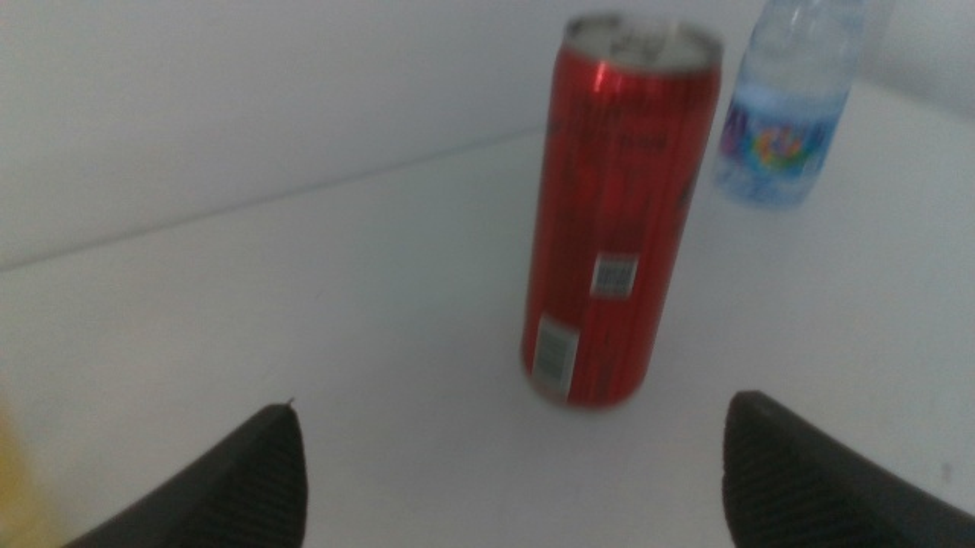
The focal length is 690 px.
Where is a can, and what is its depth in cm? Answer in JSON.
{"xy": [619, 213], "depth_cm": 24.0}
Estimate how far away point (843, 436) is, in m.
0.294
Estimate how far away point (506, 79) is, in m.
0.499
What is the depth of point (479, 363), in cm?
32.0
